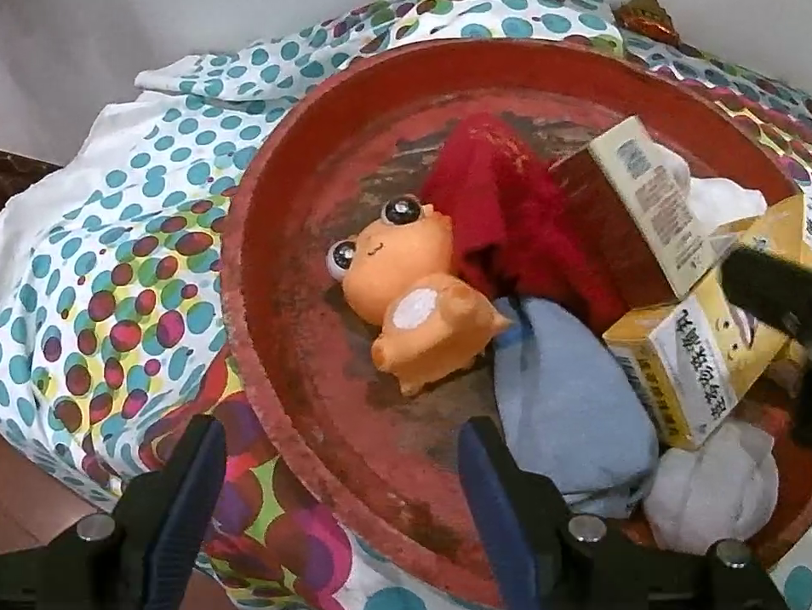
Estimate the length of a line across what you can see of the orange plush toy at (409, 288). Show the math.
Physical size ~ 6.7 cm
Edges: (372, 223), (457, 370)
Apparent size = sqrt((457 - 372)**2 + (370 - 223)**2) = 170 px
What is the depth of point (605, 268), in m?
0.175
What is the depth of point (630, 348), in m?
0.160
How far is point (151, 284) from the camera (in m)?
0.374
